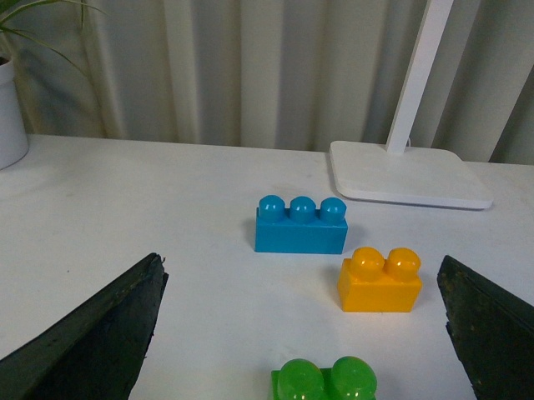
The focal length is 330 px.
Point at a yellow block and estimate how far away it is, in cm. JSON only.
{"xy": [375, 283], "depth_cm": 28.3}
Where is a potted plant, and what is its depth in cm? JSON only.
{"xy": [13, 141], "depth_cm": 48.4}
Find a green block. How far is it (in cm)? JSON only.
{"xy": [351, 379], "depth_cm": 19.4}
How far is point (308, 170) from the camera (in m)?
0.527
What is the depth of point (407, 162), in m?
0.525
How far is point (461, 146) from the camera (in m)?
0.628
